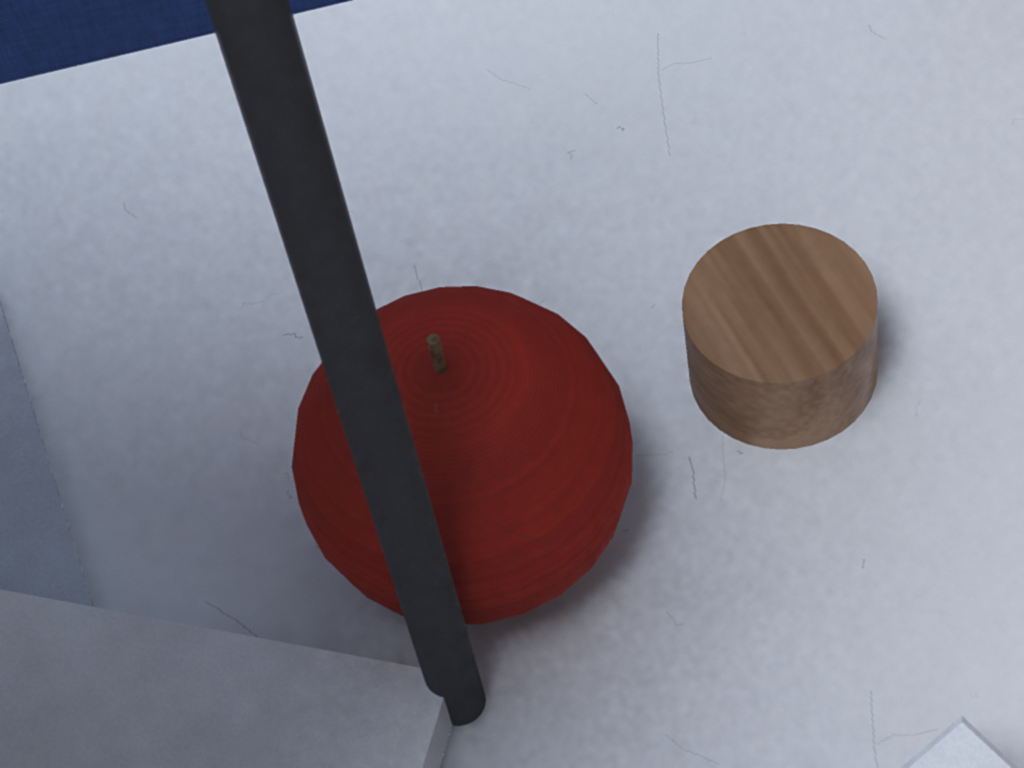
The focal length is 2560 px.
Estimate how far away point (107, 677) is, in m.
0.524
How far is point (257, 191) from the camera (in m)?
0.610
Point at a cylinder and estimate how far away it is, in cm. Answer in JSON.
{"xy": [781, 335], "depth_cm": 53.7}
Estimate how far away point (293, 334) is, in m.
0.585
